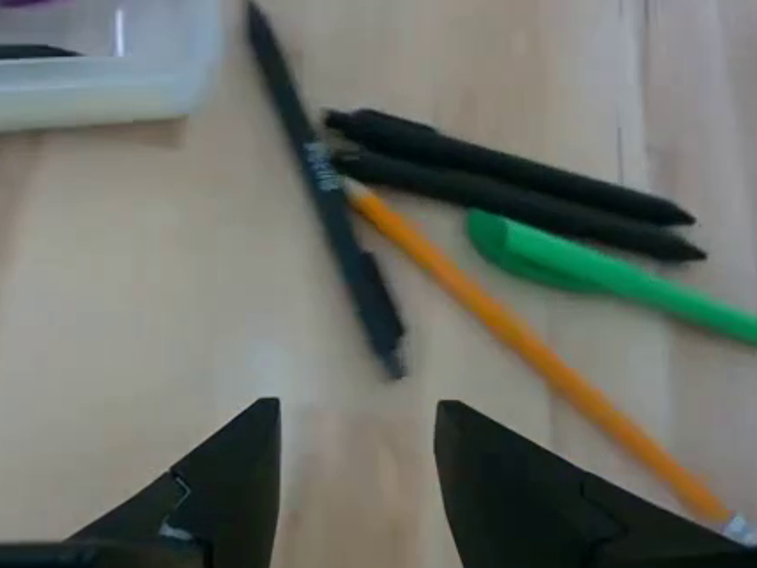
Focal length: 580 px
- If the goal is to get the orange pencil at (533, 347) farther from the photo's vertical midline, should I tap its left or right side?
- left
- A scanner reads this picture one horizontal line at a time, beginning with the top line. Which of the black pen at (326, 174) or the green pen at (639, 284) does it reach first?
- the black pen
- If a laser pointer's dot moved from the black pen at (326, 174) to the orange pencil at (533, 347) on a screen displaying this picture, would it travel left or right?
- right
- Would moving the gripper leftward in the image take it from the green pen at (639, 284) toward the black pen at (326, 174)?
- yes
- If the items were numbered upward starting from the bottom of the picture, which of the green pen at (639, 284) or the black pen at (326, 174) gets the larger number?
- the black pen
